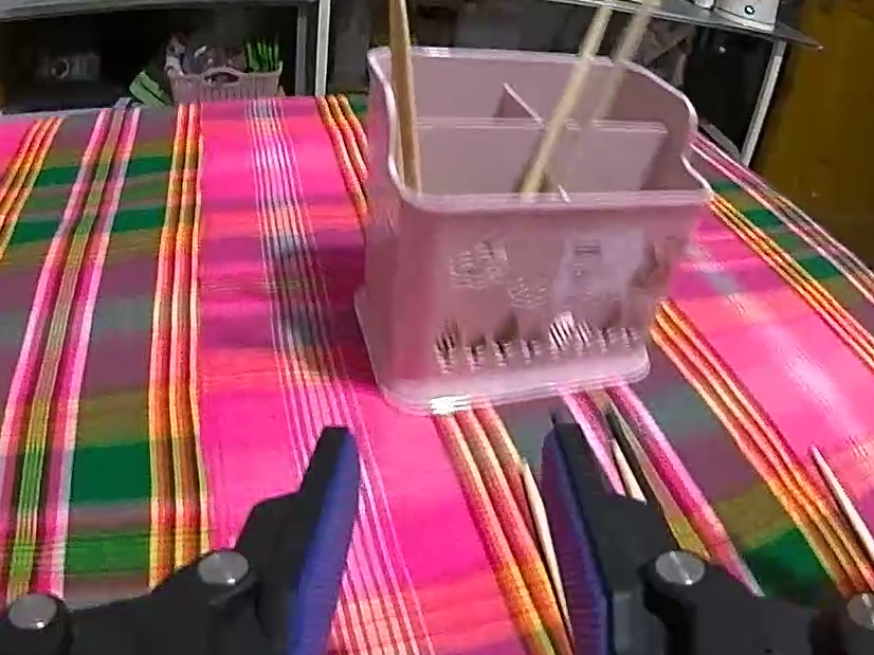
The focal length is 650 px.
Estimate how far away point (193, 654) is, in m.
0.061
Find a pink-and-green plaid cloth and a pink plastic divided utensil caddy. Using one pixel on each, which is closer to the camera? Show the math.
Pink-and-green plaid cloth: pixel (88, 340), depth ≈ 30.2 cm
Pink plastic divided utensil caddy: pixel (488, 291), depth ≈ 27.3 cm
Depths: 27.3 < 30.2
Closer: pink plastic divided utensil caddy
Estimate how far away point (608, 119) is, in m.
0.346
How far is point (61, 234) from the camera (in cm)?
37.2
